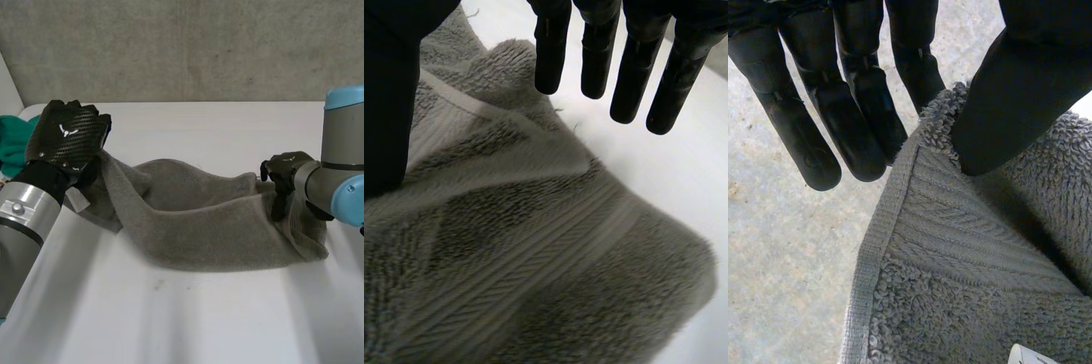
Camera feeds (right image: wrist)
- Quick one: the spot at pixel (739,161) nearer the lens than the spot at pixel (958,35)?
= Yes
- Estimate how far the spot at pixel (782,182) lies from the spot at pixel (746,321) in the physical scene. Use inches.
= 11.3
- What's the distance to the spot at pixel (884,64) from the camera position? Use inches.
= 29.0
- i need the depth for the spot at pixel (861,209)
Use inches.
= 26.5
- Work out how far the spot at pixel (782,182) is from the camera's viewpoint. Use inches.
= 24.7
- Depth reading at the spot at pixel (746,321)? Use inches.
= 22.5
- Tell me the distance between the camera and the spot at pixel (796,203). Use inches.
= 24.8
